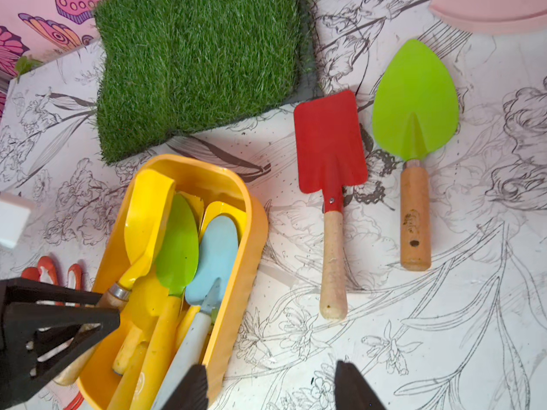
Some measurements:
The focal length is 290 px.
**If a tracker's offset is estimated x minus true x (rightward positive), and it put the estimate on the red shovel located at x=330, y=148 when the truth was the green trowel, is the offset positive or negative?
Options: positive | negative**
negative

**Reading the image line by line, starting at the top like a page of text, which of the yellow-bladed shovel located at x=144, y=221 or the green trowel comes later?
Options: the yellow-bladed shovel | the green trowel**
the yellow-bladed shovel

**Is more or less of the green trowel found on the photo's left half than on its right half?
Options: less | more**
less

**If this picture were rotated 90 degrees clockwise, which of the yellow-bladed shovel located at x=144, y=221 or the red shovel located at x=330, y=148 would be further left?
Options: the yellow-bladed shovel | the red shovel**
the yellow-bladed shovel

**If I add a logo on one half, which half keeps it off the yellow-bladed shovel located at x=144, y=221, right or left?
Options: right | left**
right

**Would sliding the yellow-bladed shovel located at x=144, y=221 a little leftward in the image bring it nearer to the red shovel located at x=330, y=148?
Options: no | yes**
no

